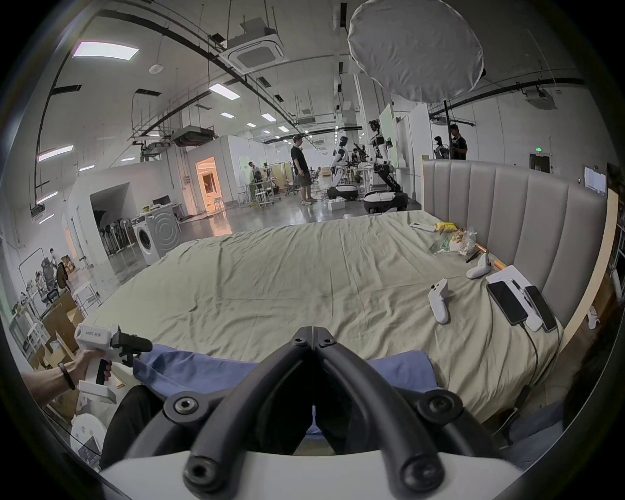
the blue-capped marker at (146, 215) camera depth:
No blue-capped marker visible.
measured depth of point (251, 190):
643 centimeters.
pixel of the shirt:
(202, 368)
